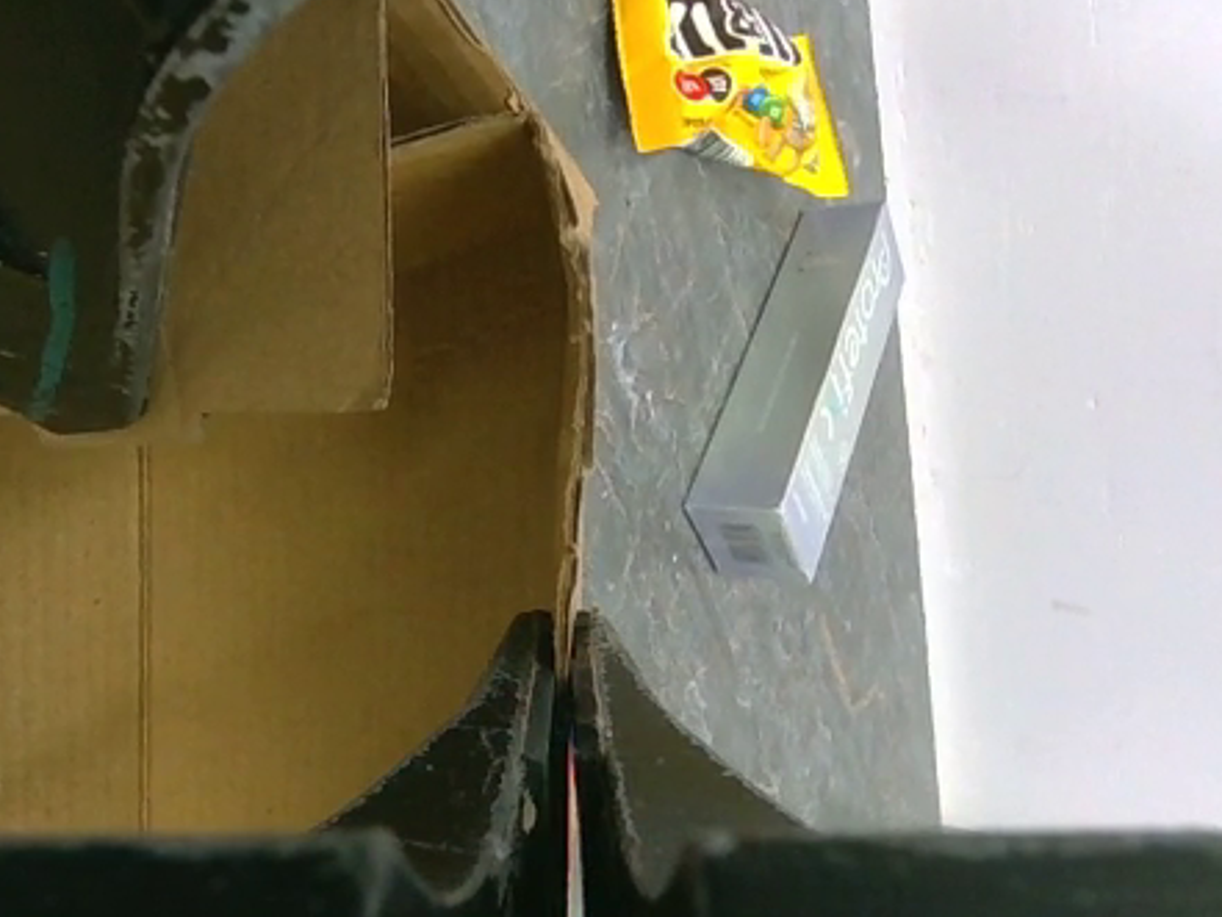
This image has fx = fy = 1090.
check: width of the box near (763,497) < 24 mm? no
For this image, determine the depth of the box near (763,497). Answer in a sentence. The distance between the lens and the box near (763,497) is 378 mm.
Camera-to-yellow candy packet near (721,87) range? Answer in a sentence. The distance from the camera to the yellow candy packet near (721,87) is 333 mm.
